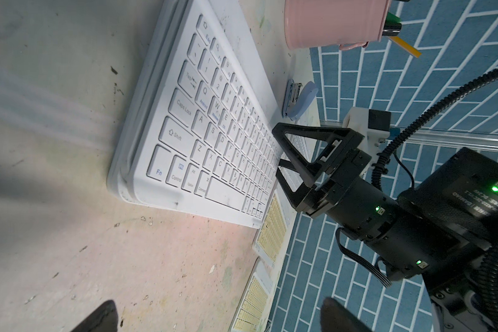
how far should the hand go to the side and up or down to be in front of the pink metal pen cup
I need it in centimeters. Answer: Move the gripper 13.9 cm to the right and 14.6 cm up.
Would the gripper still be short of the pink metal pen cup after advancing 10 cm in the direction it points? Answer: Yes
